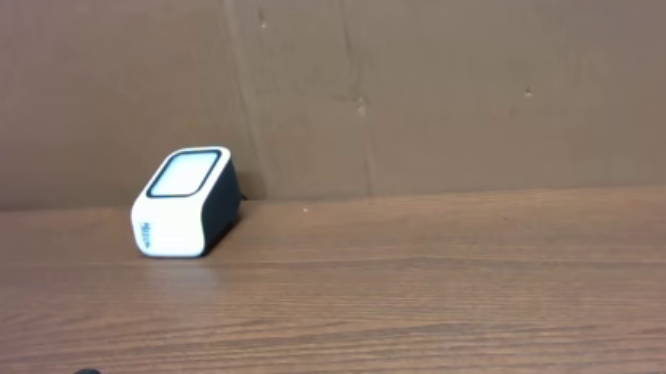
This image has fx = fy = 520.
(1) How wide is the white barcode scanner located at (185, 212) from the gripper's point of view in centimetres? Return JSON.
Solution: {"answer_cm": 11.5}
